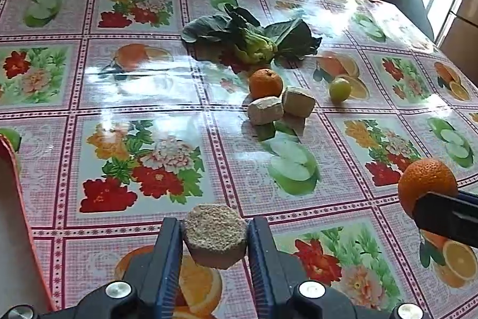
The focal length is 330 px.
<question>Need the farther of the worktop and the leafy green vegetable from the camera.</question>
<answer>the leafy green vegetable</answer>
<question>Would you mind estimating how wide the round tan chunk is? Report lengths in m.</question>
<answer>0.02 m</answer>
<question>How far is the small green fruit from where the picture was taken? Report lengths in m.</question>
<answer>0.35 m</answer>
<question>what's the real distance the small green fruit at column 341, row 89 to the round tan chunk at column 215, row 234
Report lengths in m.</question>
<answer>0.29 m</answer>
